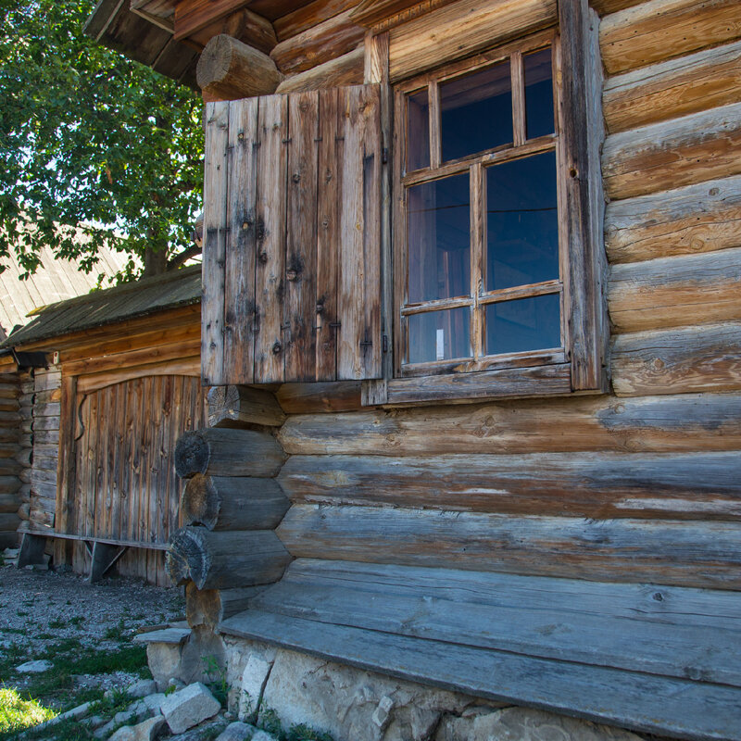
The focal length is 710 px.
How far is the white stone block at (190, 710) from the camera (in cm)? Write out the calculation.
Edges: (168, 725), (216, 698)
Real size ≈ 30.0 cm
Apparent size = √((216 - 168)² + (725 - 698)²) = 55 px
Depth = focal length · real size / apparent size = 710 · 30.0 / 55 = 387.3 cm
